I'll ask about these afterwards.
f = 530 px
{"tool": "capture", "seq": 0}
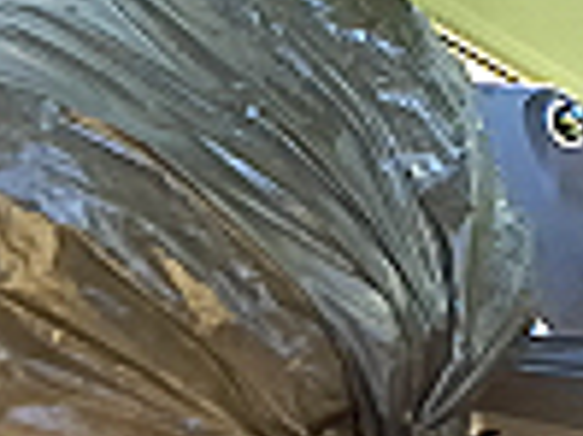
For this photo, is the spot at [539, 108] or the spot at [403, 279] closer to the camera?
the spot at [403, 279]

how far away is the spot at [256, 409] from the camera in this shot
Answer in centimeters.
11.6cm

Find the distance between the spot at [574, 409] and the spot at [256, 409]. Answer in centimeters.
18.5cm

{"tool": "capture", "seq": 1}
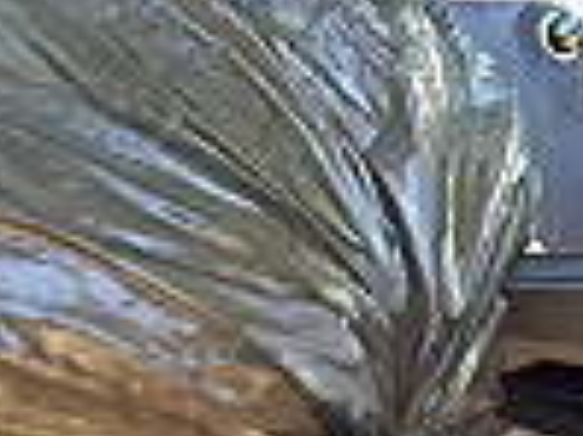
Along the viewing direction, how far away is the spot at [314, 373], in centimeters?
11.8cm

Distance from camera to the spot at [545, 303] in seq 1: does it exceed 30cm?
no

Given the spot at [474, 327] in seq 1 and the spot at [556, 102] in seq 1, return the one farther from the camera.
the spot at [556, 102] in seq 1

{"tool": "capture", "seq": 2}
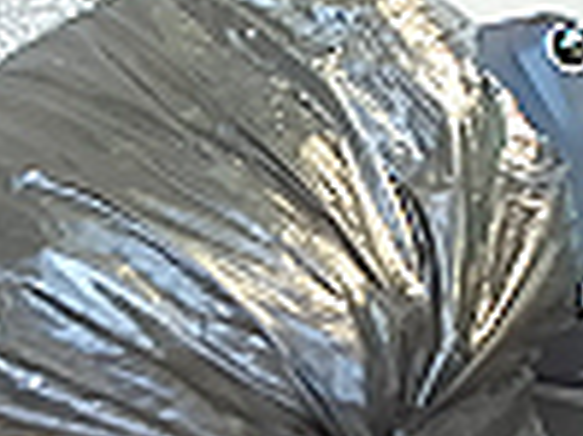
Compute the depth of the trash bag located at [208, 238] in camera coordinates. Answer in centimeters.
11.9cm

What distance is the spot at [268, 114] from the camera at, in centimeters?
13.8cm

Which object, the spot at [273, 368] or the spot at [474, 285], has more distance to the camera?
the spot at [474, 285]

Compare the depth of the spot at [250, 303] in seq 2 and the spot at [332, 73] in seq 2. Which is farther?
the spot at [332, 73] in seq 2

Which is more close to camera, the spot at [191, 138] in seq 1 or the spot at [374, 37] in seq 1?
the spot at [191, 138] in seq 1

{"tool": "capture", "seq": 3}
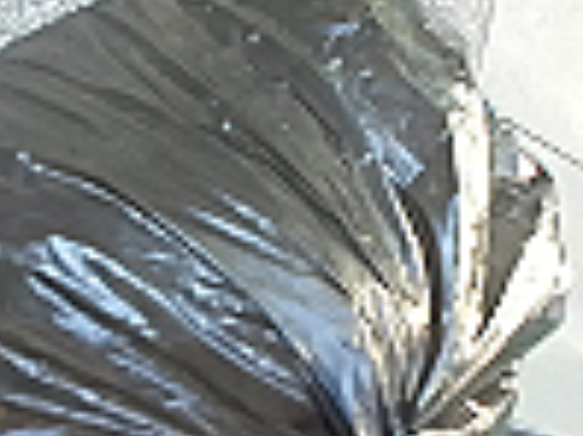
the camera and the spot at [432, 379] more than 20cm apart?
no

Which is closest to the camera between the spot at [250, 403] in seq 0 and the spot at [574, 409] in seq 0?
the spot at [250, 403] in seq 0

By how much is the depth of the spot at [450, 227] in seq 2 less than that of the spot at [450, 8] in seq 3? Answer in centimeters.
105.8cm

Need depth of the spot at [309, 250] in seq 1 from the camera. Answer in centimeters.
12.6cm

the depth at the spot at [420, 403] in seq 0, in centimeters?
12.4cm

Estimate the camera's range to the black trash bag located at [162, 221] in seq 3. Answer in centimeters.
12.4cm

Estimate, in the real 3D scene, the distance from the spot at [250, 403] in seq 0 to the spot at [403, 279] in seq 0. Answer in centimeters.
4.5cm

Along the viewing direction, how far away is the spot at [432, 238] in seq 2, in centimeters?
13.2cm

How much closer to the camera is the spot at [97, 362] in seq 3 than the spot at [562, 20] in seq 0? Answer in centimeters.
82.4cm

